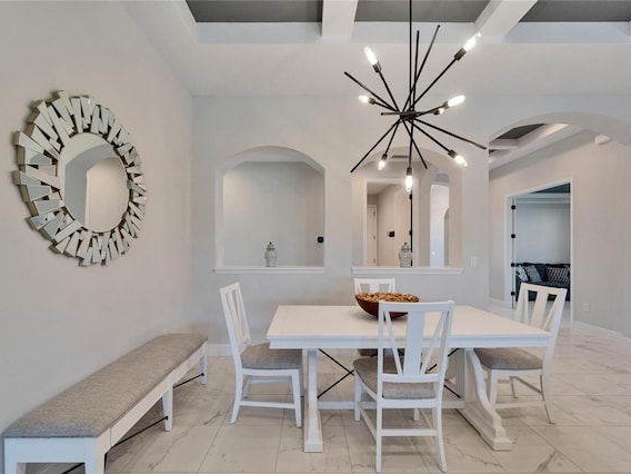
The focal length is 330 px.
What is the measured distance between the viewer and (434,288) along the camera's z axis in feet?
12.1

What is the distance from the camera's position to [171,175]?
3.15 m

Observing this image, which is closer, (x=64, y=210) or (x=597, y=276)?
(x=64, y=210)

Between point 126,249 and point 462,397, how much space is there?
8.64 ft

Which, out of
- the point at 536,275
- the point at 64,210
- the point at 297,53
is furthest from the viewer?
the point at 536,275

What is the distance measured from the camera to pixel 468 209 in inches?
146

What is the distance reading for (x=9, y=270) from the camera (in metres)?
1.43

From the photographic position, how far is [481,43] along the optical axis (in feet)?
9.13

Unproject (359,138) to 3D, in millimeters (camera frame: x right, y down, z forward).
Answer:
(485, -1089, 3695)

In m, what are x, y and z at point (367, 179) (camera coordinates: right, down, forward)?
(0.84, -0.94, 5.46)

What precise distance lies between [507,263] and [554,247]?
2810 mm

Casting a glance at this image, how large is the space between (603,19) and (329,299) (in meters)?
3.47

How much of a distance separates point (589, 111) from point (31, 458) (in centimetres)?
527

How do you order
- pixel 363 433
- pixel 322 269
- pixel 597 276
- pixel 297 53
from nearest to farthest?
pixel 363 433, pixel 297 53, pixel 322 269, pixel 597 276

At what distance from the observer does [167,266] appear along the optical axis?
3.03 meters

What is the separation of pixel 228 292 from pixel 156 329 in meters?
0.82

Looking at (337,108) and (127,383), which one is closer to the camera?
(127,383)

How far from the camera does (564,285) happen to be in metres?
7.08

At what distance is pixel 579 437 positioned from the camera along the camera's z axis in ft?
7.00

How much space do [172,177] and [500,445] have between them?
10.7ft

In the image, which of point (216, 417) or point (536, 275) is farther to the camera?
point (536, 275)

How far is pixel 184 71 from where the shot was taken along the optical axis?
3.20 metres

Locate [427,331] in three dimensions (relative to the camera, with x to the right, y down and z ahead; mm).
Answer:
(685, 575, 2051)
